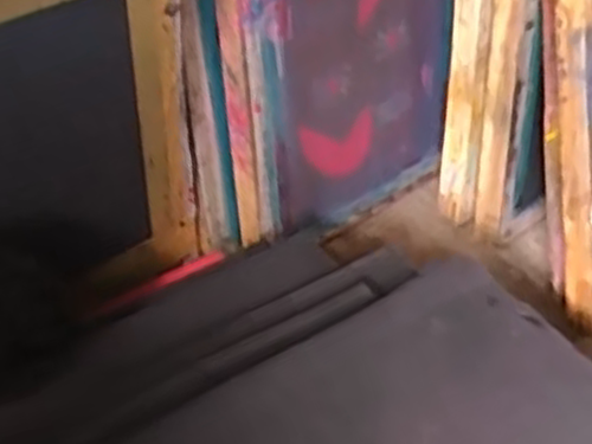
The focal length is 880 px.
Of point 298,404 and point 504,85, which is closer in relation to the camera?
point 298,404

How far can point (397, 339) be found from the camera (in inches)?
32.12

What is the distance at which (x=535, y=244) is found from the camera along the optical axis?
1.109m

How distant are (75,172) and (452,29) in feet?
1.507

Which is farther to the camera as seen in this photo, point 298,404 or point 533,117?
point 533,117

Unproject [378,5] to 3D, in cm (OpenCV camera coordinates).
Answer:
(9.0, -23.9, 97.1)

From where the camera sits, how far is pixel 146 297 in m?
0.888

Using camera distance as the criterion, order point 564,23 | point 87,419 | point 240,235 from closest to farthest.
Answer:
point 87,419, point 564,23, point 240,235

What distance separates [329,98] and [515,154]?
0.233 meters

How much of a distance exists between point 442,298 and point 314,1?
328 mm

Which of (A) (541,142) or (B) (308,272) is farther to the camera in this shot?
(A) (541,142)

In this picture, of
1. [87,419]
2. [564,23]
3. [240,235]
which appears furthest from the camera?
[240,235]

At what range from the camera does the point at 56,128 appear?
80.0cm

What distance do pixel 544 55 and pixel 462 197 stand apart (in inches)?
9.10

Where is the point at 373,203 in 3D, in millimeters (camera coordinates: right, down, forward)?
(97, -24, 1119)

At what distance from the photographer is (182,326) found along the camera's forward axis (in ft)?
2.781

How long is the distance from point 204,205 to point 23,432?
0.346 meters

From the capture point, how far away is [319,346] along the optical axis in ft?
2.617

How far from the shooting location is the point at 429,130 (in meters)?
1.126

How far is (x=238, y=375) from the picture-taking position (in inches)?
29.87

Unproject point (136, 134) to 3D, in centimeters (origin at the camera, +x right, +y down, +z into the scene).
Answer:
(-15.9, -8.7, 86.5)

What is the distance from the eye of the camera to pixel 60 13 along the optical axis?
725 mm

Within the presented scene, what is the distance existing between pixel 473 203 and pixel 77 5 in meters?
0.571
